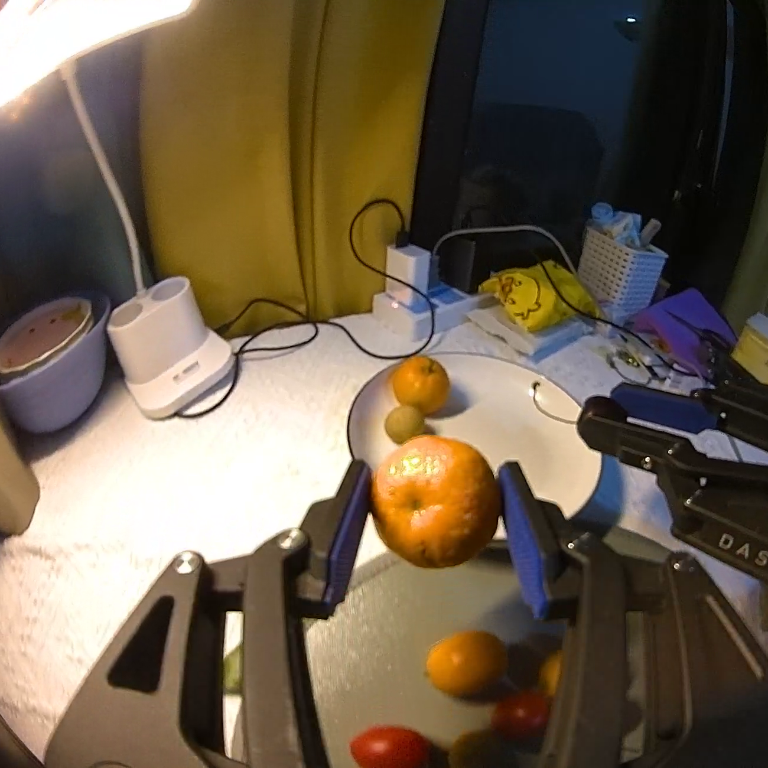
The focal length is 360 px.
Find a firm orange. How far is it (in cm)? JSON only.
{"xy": [435, 491], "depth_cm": 10.1}
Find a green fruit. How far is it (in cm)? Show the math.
Pixel: (406, 422)
Endpoints: (385, 431), (422, 414)
Size in pixels = √((422 - 385)² + (431 - 414)²) = 41 px
True size ≈ 2.7 cm
Distance from the camera = focal length · true size / size in pixels = 360 · 2.7 / 41 = 23.7 cm
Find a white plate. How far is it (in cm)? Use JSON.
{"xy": [491, 412], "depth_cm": 28.7}
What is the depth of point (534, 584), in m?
0.071
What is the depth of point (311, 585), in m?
0.067
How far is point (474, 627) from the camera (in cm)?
15.6
